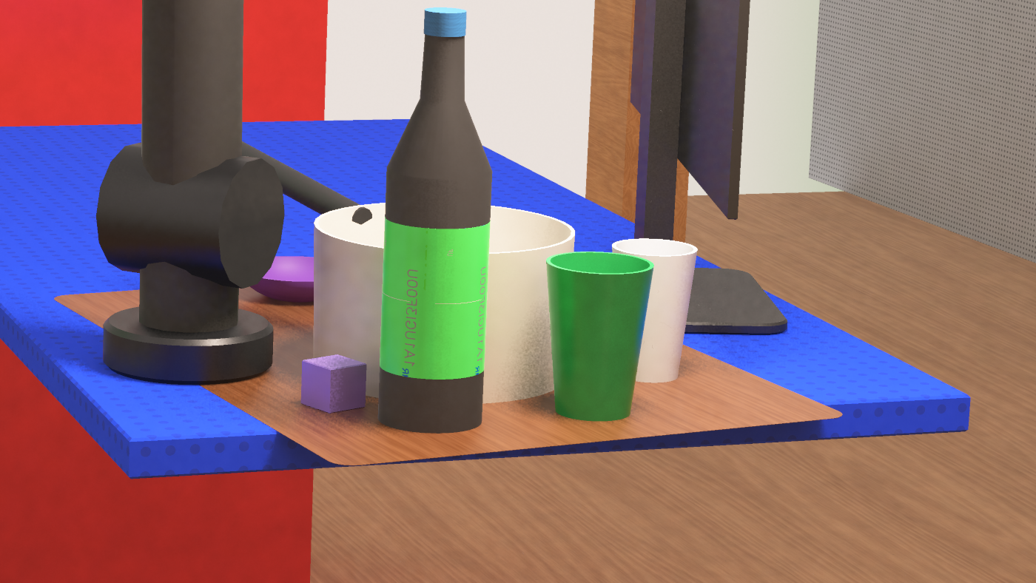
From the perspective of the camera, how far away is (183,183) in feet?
8.278

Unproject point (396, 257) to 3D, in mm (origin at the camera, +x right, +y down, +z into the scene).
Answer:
(-87, -25, 2411)

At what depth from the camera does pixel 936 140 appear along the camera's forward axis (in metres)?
7.475

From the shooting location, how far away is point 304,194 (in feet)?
8.795

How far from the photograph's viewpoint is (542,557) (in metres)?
4.886

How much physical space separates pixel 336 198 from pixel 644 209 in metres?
0.304

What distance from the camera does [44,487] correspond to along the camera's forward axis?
13.867ft

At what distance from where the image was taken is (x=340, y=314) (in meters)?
2.531

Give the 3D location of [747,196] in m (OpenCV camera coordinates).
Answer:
(0.527, -0.218, 7.743)

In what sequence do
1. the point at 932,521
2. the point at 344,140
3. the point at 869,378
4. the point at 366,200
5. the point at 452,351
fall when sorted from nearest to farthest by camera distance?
the point at 452,351, the point at 869,378, the point at 366,200, the point at 344,140, the point at 932,521

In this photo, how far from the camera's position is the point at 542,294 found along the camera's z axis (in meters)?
2.527

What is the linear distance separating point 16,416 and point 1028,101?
3.436 m

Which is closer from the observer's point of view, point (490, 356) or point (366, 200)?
point (490, 356)

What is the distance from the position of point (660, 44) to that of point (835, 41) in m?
5.113

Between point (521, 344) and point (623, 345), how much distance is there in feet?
0.304

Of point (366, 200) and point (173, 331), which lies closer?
point (173, 331)

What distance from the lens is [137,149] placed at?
256.5 cm
